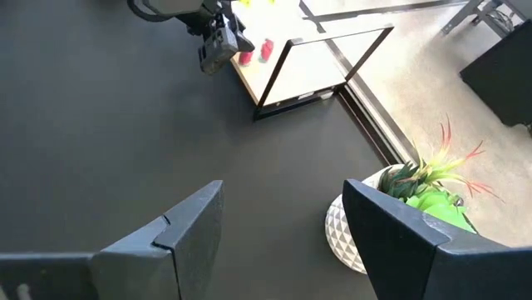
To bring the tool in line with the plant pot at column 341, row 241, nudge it right.
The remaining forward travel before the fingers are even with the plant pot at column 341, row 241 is 0.22 m.
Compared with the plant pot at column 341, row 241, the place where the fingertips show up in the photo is higher.
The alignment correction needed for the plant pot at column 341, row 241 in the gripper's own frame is 0.10 m to the right and 0.20 m down.
